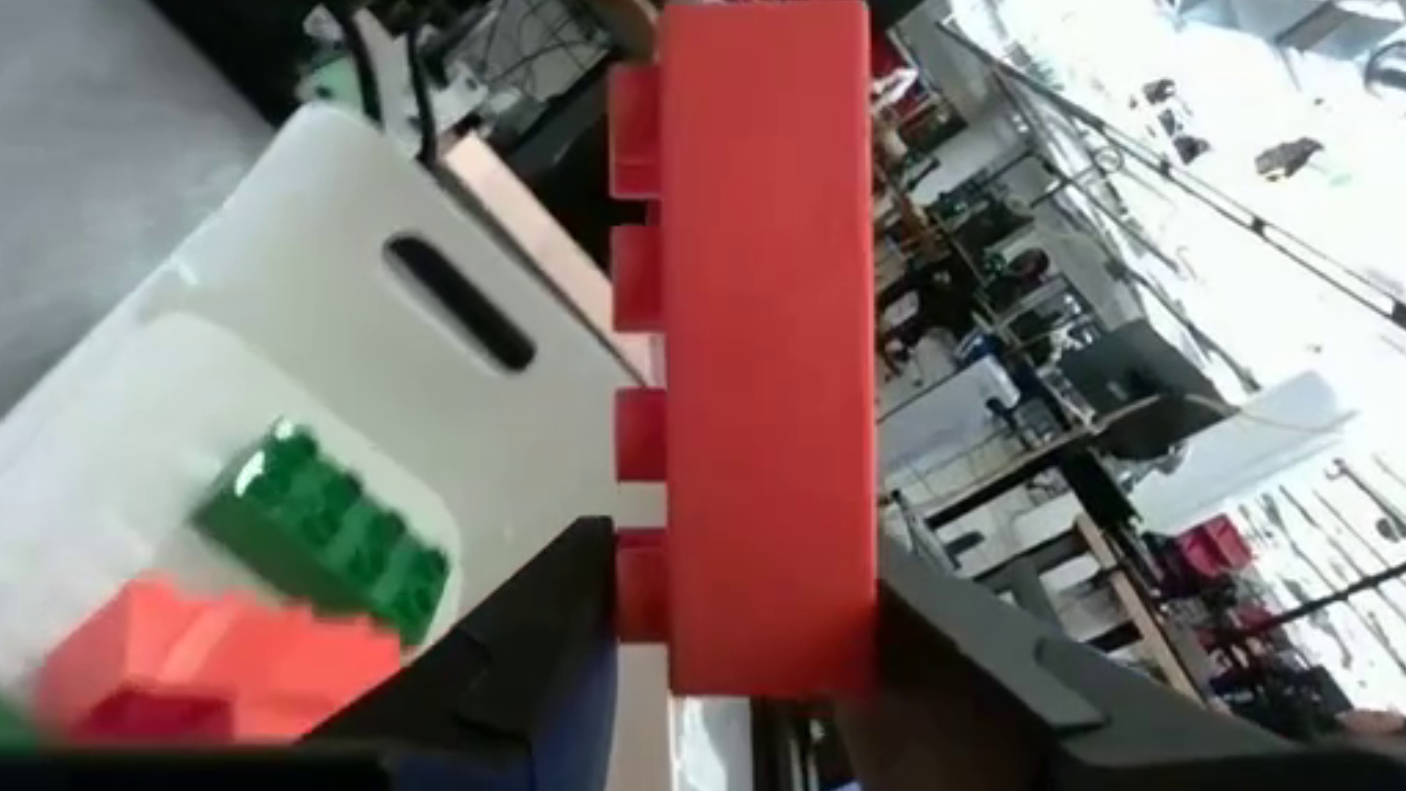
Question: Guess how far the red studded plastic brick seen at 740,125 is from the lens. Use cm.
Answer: 8.3 centimetres

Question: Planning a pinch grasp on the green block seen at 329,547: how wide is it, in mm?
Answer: 33 millimetres

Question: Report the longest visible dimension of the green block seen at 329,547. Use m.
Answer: 0.065 metres

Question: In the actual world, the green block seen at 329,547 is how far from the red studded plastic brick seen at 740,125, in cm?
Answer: 18.0 centimetres

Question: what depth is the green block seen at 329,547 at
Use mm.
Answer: 230 millimetres

